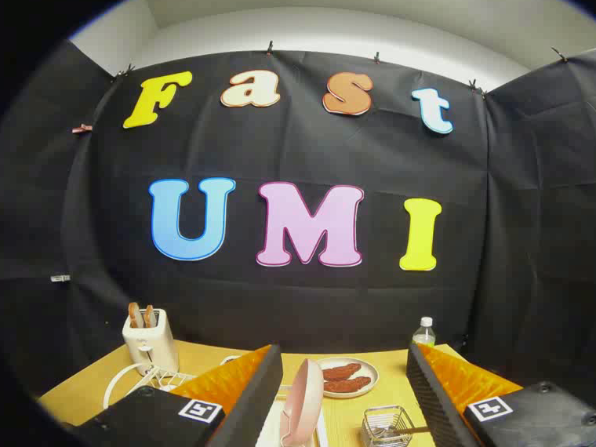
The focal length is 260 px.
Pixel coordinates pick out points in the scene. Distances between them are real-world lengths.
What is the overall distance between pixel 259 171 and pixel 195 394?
0.824 meters

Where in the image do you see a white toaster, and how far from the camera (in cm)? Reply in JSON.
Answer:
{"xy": [150, 343], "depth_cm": 50.1}

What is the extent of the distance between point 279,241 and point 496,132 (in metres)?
1.115

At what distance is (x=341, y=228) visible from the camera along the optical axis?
0.842m

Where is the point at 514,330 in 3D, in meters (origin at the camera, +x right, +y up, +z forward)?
(0.816, -0.470, 0.644)

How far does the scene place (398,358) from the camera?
644mm

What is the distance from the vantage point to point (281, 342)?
2.640ft

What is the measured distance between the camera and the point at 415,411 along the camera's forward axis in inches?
14.64

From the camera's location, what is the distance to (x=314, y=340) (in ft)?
2.650

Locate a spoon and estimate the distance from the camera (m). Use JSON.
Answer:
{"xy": [394, 431], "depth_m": 0.291}

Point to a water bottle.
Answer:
(423, 332)

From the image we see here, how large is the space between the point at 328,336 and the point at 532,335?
0.792m

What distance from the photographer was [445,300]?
2.756ft

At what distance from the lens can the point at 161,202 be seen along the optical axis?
0.826 metres

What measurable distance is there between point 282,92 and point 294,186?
1.463ft

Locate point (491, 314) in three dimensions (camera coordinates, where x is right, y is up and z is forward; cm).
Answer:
(78.5, -42.5, 77.6)

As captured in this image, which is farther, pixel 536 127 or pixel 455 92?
pixel 455 92

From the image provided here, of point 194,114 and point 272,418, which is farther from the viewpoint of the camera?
point 194,114

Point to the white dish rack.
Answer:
(280, 441)

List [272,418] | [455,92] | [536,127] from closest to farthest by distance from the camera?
[272,418] → [536,127] → [455,92]

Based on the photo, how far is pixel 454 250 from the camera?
85.7 centimetres
